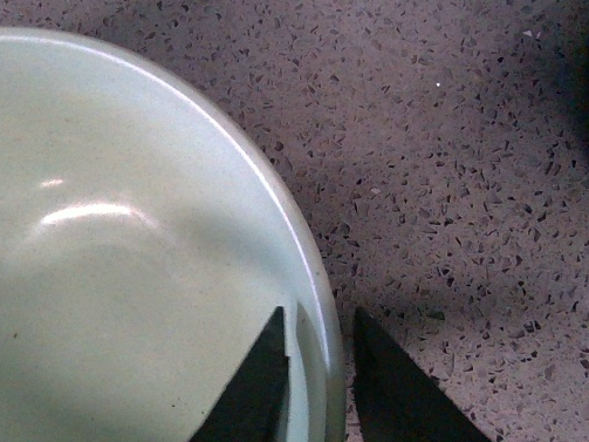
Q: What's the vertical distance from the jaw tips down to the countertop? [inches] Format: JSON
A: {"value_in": 1.1}
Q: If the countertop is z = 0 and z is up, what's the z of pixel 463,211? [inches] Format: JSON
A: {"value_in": 0.0}
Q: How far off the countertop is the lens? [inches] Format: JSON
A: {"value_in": 5.2}
